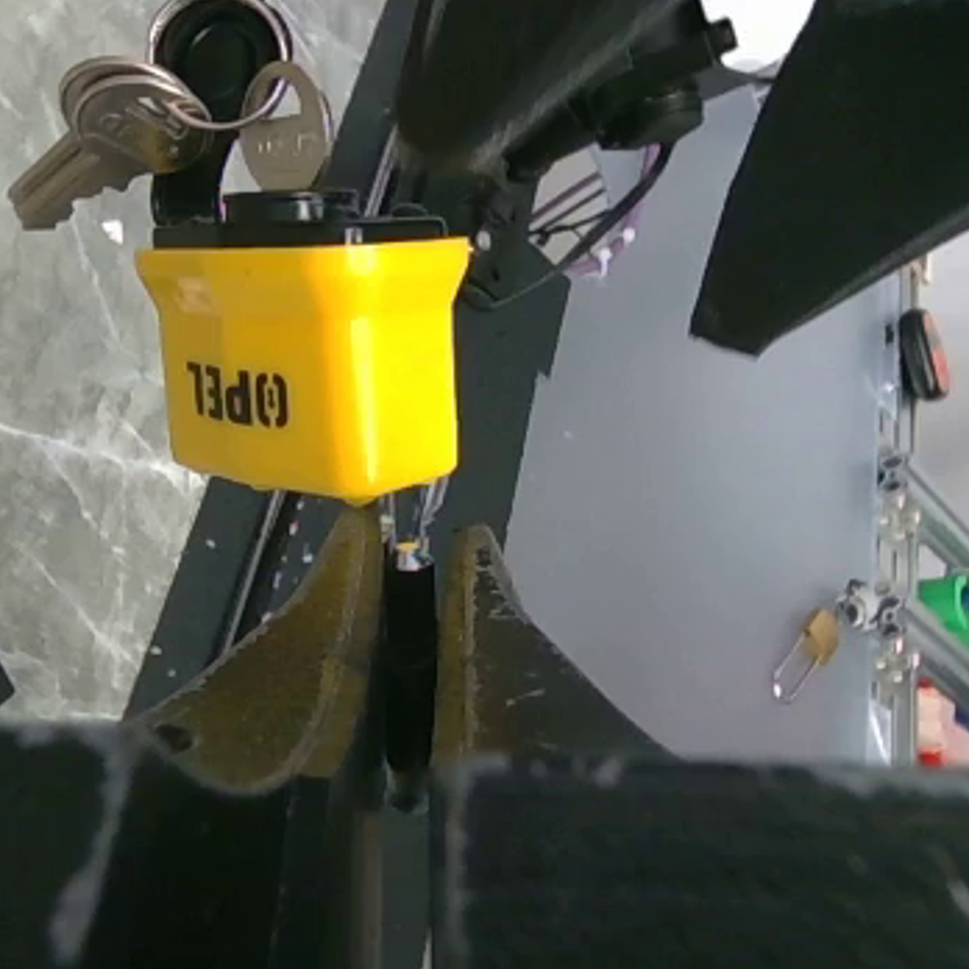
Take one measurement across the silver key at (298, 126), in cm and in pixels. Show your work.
Physical span ≈ 1.2 cm
Edges: (246, 126), (332, 126)
Span in the image = 332 - 246 = 86 px
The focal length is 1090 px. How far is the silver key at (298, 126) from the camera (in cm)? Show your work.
Distance from the camera = focal length * physical span / span in the image = 1090 * 1.2 / 86 = 15.2 cm
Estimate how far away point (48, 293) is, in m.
0.383
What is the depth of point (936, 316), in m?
1.201
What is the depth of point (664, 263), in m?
0.684
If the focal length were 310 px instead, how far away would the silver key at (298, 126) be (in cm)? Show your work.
Distance from the camera = focal length * physical span / span in the image = 310 * 1.2 / 86 = 4.3 cm
